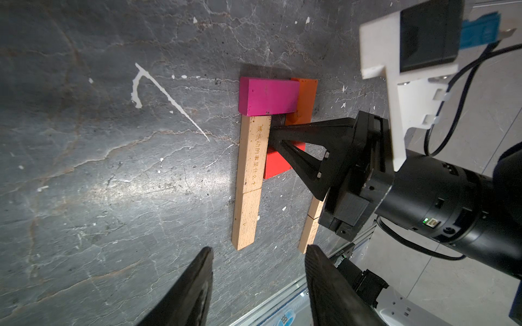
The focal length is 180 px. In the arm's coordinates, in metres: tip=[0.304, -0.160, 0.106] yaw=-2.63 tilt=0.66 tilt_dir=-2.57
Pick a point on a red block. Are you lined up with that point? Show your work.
Red block: at (277, 166)
Spot straight below the gripper: (195, 179)
Error right in the image ≈ 0.086 m
Error up in the image ≈ -0.009 m, ignoring height (the point only appears above the landing spot because of the viewpoint)
Image right, in the arm's axes = (cos(yaw), sin(yaw)) = (cos(-2.63), sin(-2.63)) = (-0.872, -0.490)
Image up, in the arm's axes = (-sin(yaw), cos(yaw)) = (0.490, -0.872)
Move = error right × image right + error up × image up = 0.086 × (-0.872, -0.490) + (-0.009) × (0.490, -0.872) = (-0.079, -0.034) m
New position = tip + move = (0.304, -0.160) + (-0.079, -0.034) = (0.225, -0.194) m
Distance to move = √((-0.079)² + (-0.034)²) = 0.086 m
Lined up (within 0.02 m)? 0.086 ≥ 0.02, so no
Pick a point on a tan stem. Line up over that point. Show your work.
Tan stem: at (250, 171)
Spot straight below the gripper: (195, 179)
Error right in the image ≈ 0.050 m
Error up in the image ≈ -0.003 m
Image right, in the arm's axes = (cos(yaw), sin(yaw)) = (cos(-2.63), sin(-2.63)) = (-0.872, -0.490)
Image up, in the arm's axes = (-sin(yaw), cos(yaw)) = (0.490, -0.872)
Move = error right × image right + error up × image up = 0.050 × (-0.872, -0.490) + (-0.003) × (0.490, -0.872) = (-0.045, -0.022) m
New position = tip + move = (0.304, -0.160) + (-0.045, -0.022) = (0.259, -0.182) m
Distance to move = √((-0.045)² + (-0.022)²) = 0.050 m
Lined up to begin with (within 0.02 m)? 0.050 ≥ 0.02, so no
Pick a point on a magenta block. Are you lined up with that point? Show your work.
Magenta block: at (268, 97)
Spot straight below the gripper: (195, 179)
Error right in the image ≈ 0.067 m
Error up in the image ≈ 0.063 m
Image right, in the arm's axes = (cos(yaw), sin(yaw)) = (cos(-2.63), sin(-2.63)) = (-0.872, -0.490)
Image up, in the arm's axes = (-sin(yaw), cos(yaw)) = (0.490, -0.872)
Move = error right × image right + error up × image up = 0.067 × (-0.872, -0.490) + 0.063 × (0.490, -0.872) = (-0.028, -0.088) m
New position = tip + move = (0.304, -0.160) + (-0.028, -0.088) = (0.276, -0.248) m
Distance to move = √((-0.028)² + (-0.088)²) = 0.092 m
Lined up (within 0.02 m)? 0.092 ≥ 0.02, so no
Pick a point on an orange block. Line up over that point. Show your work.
Orange block: at (303, 101)
Spot straight below the gripper: (195, 179)
Error right in the image ≈ 0.115 m
Error up in the image ≈ 0.054 m
Image right, in the arm's axes = (cos(yaw), sin(yaw)) = (cos(-2.63), sin(-2.63)) = (-0.872, -0.490)
Image up, in the arm's axes = (-sin(yaw), cos(yaw)) = (0.490, -0.872)
Move = error right × image right + error up × image up = 0.115 × (-0.872, -0.490) + 0.054 × (0.490, -0.872) = (-0.074, -0.103) m
New position = tip + move = (0.304, -0.160) + (-0.074, -0.103) = (0.230, -0.263) m
Distance to move = √((-0.074)² + (-0.103)²) = 0.127 m
Lined up to begin with (within 0.02 m)? 0.127 ≥ 0.02, so no
